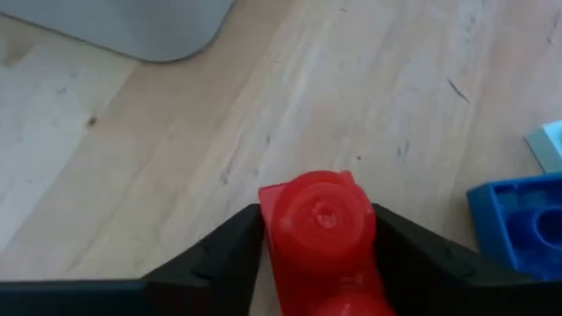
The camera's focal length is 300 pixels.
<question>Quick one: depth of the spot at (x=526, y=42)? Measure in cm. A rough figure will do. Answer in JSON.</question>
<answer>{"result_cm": 11}</answer>
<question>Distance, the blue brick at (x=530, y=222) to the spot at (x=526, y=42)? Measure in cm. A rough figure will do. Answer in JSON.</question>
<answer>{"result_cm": 7}</answer>
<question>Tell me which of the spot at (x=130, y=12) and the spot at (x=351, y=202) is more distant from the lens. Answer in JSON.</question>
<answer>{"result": "spot at (x=130, y=12)"}</answer>
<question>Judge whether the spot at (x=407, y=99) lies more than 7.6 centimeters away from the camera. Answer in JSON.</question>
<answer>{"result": true}</answer>
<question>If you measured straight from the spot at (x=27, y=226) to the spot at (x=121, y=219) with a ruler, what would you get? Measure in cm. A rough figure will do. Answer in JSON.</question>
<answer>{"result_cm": 3}</answer>
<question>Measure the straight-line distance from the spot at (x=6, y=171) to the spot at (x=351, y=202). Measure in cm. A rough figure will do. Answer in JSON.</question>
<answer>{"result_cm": 11}</answer>
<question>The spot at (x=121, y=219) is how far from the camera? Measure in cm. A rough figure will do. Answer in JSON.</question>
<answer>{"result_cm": 9}</answer>
